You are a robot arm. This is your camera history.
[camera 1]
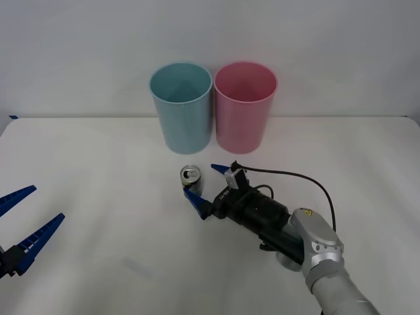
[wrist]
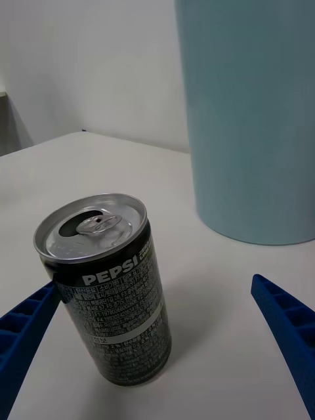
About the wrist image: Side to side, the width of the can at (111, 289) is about 4.8 centimeters.
